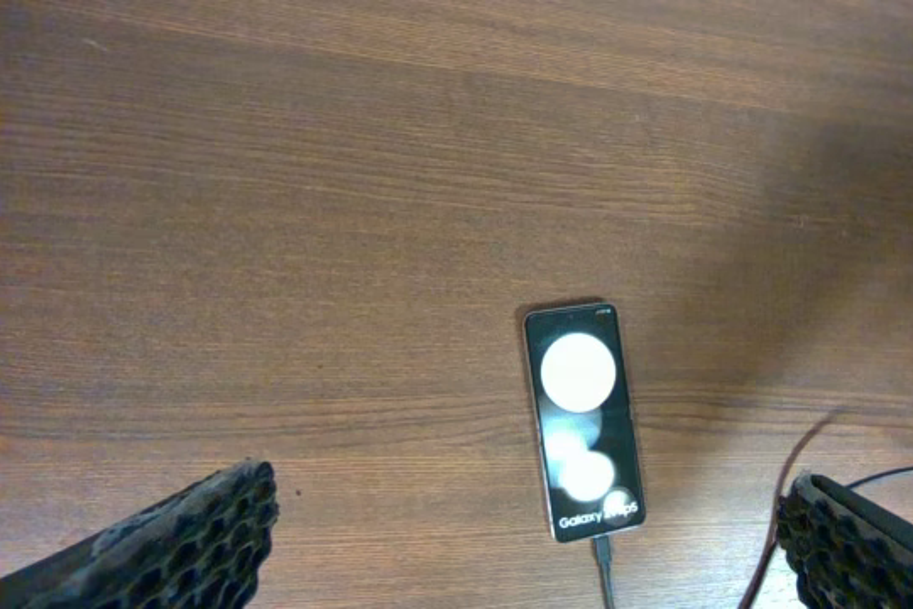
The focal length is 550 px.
Operator: How much reach is still needed along the approach axis to get level with the phone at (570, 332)?
(A) 16.7 inches
(B) 11.1 inches
Robot: (B)
Operator: which way to nudge the arm for the phone, left or right
(A) left
(B) right
Robot: (B)
